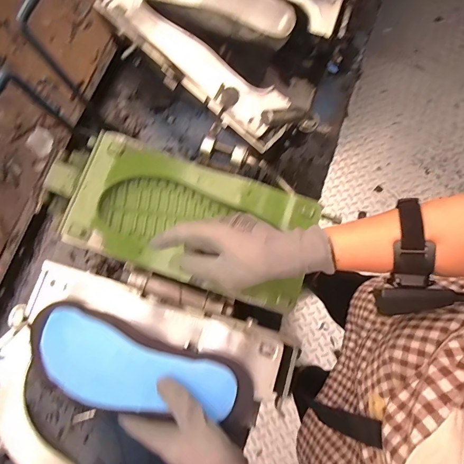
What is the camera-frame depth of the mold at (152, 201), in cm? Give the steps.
Edges: (45, 188), (303, 276)
Real size across the view: about 40.1 cm
Apparent size = sqrt((303 - 45)^2 + (276 - 188)^2) = 273 px
Focal length: about 340 px
Distance from the camera = focal length * real size / apparent size = 340 * 40.1 / 273 = 49.9 cm
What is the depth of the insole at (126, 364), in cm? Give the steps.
Edges: (40, 338), (230, 412)
Real size across the view: about 25.6 cm
Apparent size = sqrt((230 - 40)^2 + (412 - 338)^2) = 204 px
Distance from the camera = focal length * real size / apparent size = 340 * 25.6 / 204 = 42.7 cm
